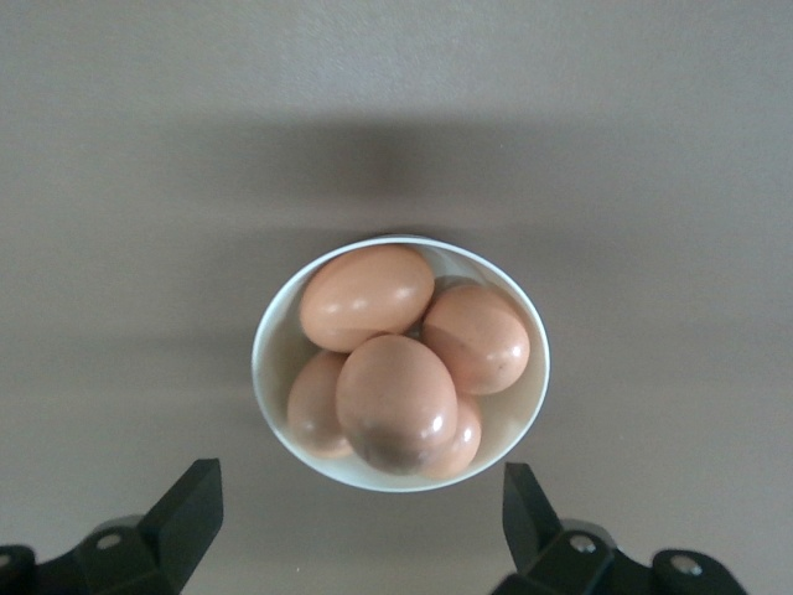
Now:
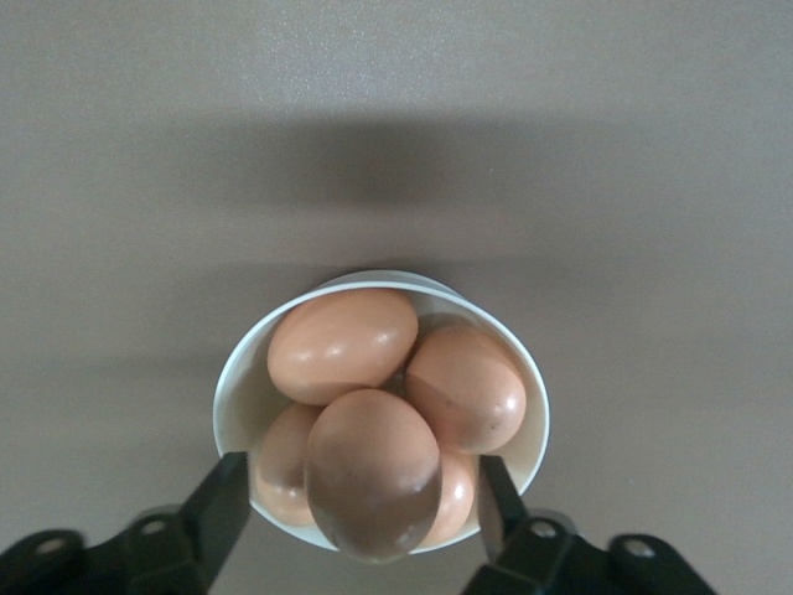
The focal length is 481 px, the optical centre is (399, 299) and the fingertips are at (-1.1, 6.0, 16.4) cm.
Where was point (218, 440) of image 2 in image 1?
[256, 381]
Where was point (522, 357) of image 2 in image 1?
[527, 309]
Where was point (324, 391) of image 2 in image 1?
[350, 337]
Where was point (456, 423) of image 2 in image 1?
[469, 363]
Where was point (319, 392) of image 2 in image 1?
[346, 339]
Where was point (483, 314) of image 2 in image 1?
[492, 267]
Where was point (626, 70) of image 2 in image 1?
[623, 57]
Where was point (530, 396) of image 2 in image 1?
[534, 344]
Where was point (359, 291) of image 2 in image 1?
[381, 248]
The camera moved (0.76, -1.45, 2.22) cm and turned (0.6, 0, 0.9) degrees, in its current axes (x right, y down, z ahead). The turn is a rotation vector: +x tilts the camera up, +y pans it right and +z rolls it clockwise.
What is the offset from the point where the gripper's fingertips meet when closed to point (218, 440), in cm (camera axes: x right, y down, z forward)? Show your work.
Match in image 1: (256, 381)
Lens distortion: small
Corrected for the turn = (256, 381) rotated by (-0.6, 0, -0.9) degrees = (257, 388)
Disparity in y = 388 - 440 = -52 px
Pixels from centre = 388 - 299 = 89 px
Depth = (focal length × move down - pixels from centre × move ahead) / disparity = (481 × (-1.45) - 89 × 2.22) / (-52) = (-697.45 - 197.58) / (-52) = -895.03 / (-52) = 17.2 cm
Right of the camera = (x - centre x) × depth / focal length = (218 - 399) × 17.2 / 481 = -6.5 cm
Down from the camera = (y - centre y) × depth / focal length = (440 - 299) × 17.2 / 481 = 5.0 cm
From the fingertips = (right, down, depth) - fingertips = (-6.5, 5.0, 17.2) - (-1.1, 6.0, 16.4) = (-5.4, -1.0, 0.8) cm
Would closing now pinch that exact spot? no
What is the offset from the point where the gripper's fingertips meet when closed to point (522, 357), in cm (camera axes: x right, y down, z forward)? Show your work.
Match in image 1: (527, 309)
Lens distortion: small
Corrected for the turn = (527, 309) rotated by (-0.6, 0, -0.9) degrees = (527, 312)
Disparity in y = 312 - 357 = -45 px
Pixels from centre = 312 - 299 = 13 px
Depth = (focal length × move down - pixels from centre × move ahead) / disparity = (481 × (-1.45) - 13 × 2.22) / (-45) = (-697.45 - 28.86) / (-45) = -726.31 / (-45) = 16.1 cm
Right of the camera = (x - centre x) × depth / focal length = (522 - 399) × 16.1 / 481 = 4.1 cm
Down from the camera = (y - centre y) × depth / focal length = (357 - 299) × 16.1 / 481 = 1.9 cm
From the fingertips = (right, down, depth) - fingertips = (4.1, 1.9, 16.1) - (-1.1, 6.0, 16.4) = (5.2, -4.1, -0.3) cm
Would closing now pinch that exact spot? no
